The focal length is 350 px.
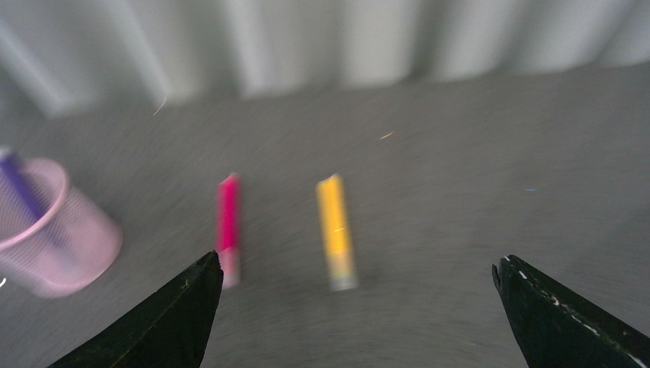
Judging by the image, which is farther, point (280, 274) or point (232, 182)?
point (232, 182)

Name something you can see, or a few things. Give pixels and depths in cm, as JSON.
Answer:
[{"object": "cup", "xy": [54, 240], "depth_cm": 27.2}, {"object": "pink pen", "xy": [229, 224], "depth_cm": 35.0}]

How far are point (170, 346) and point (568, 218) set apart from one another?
0.391m

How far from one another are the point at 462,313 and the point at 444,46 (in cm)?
40.0

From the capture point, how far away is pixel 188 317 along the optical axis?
83mm

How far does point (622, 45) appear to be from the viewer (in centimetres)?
51.9

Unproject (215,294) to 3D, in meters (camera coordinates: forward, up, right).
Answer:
(0.101, -0.030, -0.031)

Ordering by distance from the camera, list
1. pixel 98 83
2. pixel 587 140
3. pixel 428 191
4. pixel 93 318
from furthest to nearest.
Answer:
1. pixel 98 83
2. pixel 587 140
3. pixel 428 191
4. pixel 93 318

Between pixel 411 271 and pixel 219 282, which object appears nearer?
pixel 219 282

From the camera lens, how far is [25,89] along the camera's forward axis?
50.5 centimetres

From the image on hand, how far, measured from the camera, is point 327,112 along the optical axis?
17.89 inches

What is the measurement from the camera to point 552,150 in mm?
401

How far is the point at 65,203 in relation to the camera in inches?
11.02

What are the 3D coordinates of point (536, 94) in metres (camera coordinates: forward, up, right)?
(0.462, 0.128, 0.287)

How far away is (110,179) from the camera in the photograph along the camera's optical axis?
400 mm

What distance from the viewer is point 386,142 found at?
419 mm

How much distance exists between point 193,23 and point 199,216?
10.30 inches

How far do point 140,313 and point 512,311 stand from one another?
91 mm
